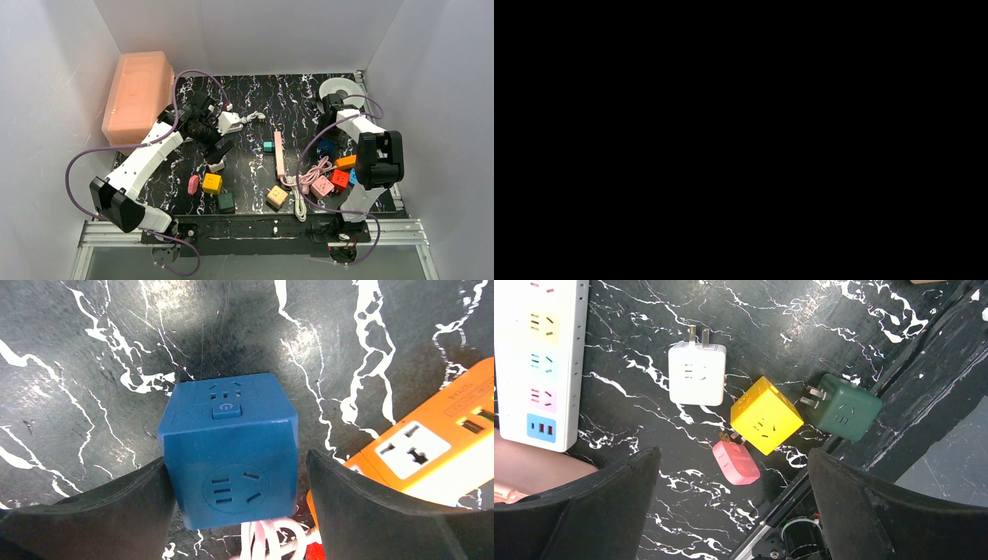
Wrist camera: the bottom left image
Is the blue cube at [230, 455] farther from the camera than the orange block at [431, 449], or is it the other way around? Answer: the orange block
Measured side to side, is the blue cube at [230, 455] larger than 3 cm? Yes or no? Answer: yes
